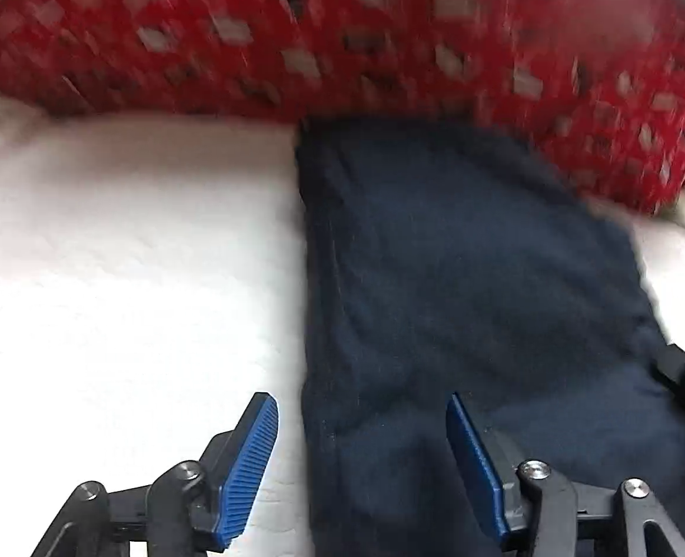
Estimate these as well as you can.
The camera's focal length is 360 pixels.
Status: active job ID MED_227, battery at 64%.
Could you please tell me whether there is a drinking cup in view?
No, there isn't.
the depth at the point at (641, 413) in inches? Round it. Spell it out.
Five inches
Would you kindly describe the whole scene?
A dark navy piece of fabric lies on a white, softly textured surface. Behind it is a red cloth with a pattern of pale and dark patches. Two black gripper fingers with ridged blue pads reach in from the bottom of the view.
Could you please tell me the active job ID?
MED_227
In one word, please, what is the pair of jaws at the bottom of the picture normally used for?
Gripping
